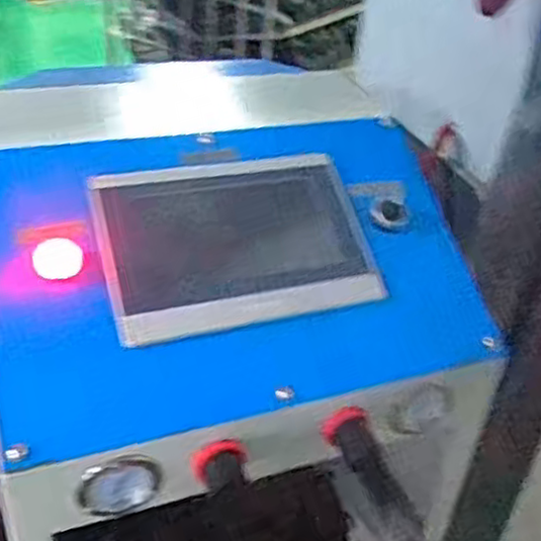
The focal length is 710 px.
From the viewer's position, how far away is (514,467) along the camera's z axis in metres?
1.358

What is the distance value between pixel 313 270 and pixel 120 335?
159 millimetres

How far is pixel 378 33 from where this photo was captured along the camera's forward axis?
160.0cm

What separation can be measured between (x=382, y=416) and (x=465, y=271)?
0.135m

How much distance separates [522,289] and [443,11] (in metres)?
0.562

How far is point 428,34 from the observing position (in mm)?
1429

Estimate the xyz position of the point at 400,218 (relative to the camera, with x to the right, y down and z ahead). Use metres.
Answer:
(0.108, -0.043, 0.583)

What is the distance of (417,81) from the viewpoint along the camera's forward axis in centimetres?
152.2

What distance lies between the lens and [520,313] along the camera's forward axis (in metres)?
1.264

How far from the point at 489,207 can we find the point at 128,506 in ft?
3.290

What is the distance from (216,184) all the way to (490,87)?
0.875 metres

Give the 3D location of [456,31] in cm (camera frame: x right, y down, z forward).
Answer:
(35.8, -46.0, 133.5)

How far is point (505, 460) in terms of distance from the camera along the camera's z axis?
1378mm

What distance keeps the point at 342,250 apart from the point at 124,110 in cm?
104.1

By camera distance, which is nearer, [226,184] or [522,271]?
[226,184]

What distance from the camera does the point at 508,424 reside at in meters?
1.359

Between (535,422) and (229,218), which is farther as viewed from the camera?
(535,422)

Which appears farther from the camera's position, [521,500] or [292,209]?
[521,500]

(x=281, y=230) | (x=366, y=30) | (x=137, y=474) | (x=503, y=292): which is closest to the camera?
(x=137, y=474)

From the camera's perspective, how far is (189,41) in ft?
7.631

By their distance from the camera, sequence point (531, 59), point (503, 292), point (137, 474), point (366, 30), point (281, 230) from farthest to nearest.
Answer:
point (366, 30) > point (503, 292) > point (531, 59) > point (281, 230) > point (137, 474)

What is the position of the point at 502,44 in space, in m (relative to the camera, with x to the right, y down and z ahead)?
(0.409, -0.398, 1.223)

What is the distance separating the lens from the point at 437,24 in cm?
138.9
